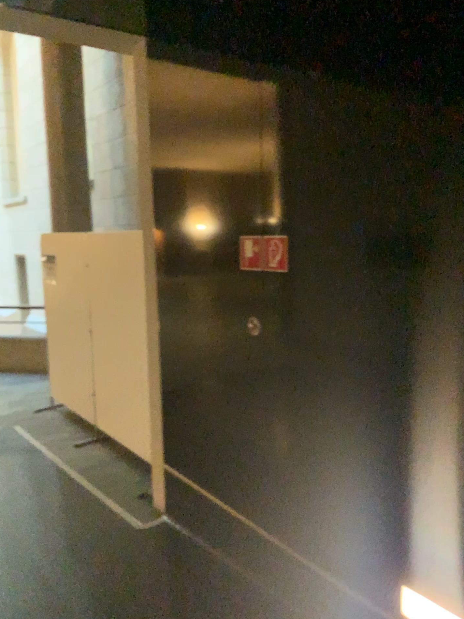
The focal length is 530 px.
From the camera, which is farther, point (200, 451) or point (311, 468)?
point (200, 451)

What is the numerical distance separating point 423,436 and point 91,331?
3675 millimetres

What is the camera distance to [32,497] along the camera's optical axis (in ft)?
11.7

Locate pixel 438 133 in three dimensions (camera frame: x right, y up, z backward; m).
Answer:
(0.62, 0.53, -1.58)

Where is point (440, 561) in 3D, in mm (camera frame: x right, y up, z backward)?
(682, -822, -1731)

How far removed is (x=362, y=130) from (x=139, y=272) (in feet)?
8.73

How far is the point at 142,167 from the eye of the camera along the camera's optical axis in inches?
124

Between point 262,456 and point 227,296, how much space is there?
772mm

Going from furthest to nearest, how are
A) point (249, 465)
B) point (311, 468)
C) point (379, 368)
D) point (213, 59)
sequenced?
point (249, 465)
point (213, 59)
point (311, 468)
point (379, 368)

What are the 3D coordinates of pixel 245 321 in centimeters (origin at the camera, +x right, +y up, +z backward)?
(6, -6, -246)

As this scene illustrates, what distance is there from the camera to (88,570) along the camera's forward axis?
2.71m

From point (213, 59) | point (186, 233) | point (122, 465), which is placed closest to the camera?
point (213, 59)

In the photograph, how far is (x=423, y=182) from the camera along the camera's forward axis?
1641 mm

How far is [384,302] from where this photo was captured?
181 centimetres

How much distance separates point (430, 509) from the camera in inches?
68.3

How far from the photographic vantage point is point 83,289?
4763 millimetres

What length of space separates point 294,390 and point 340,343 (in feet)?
1.15

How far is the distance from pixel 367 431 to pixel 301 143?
113 cm

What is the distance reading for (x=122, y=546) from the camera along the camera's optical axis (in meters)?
2.93

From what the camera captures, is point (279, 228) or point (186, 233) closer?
point (279, 228)

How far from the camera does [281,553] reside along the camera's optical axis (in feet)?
8.04

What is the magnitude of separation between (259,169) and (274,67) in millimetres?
411

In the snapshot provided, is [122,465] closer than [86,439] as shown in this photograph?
Yes
